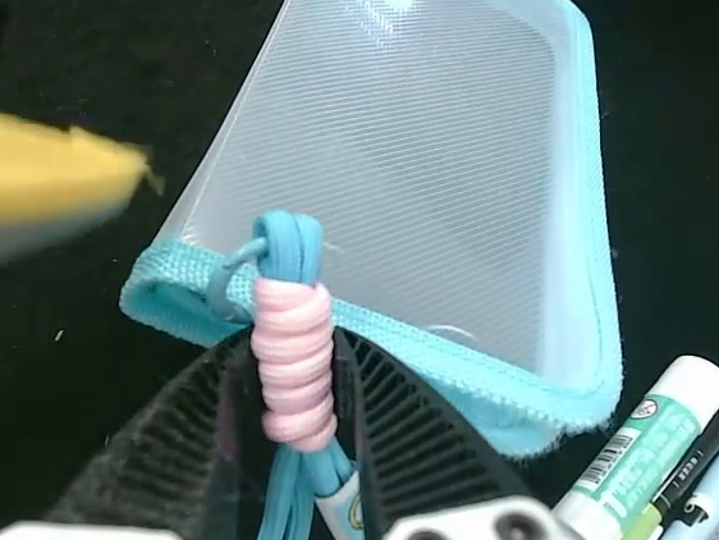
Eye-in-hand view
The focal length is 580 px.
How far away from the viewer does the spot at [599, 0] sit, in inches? 11.4 in
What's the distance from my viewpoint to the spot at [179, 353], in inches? 7.5 in
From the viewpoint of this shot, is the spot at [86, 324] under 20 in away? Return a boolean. True
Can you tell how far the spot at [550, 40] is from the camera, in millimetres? 277 mm
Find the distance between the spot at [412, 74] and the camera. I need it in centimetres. 20.6 cm
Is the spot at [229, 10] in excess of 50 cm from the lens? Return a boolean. False
